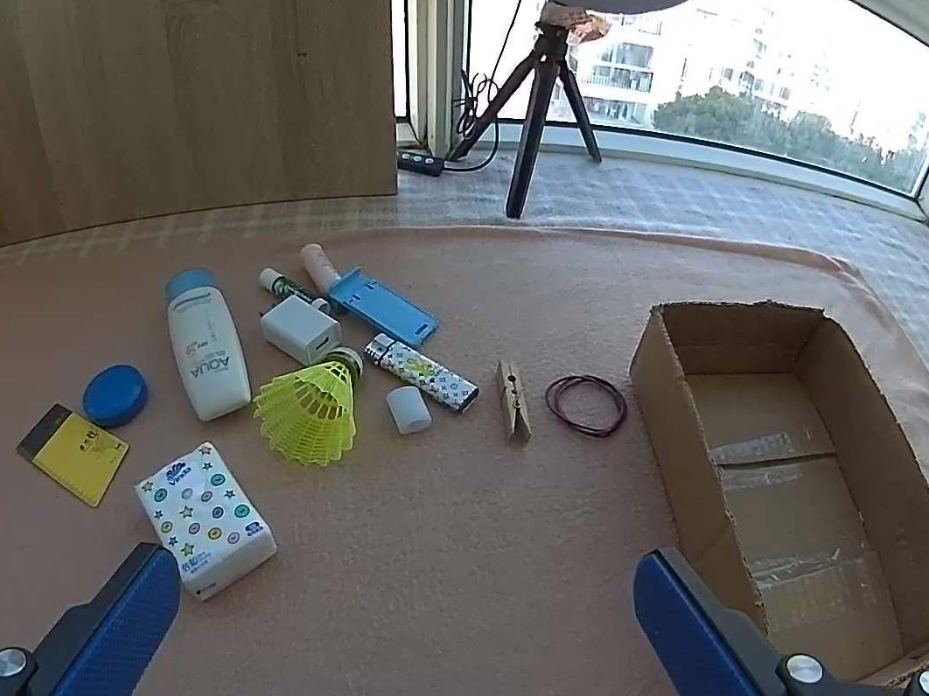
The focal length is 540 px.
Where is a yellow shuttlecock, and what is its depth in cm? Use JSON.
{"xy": [302, 407], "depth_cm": 30.0}
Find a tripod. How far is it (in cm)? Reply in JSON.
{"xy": [544, 60], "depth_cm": 43.2}
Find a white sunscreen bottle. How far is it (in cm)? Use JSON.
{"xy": [205, 337], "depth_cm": 35.3}
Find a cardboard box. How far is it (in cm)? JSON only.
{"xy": [806, 514], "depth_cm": 27.5}
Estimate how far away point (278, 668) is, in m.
0.240
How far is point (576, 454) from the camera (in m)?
0.318
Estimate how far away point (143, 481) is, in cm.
31.0
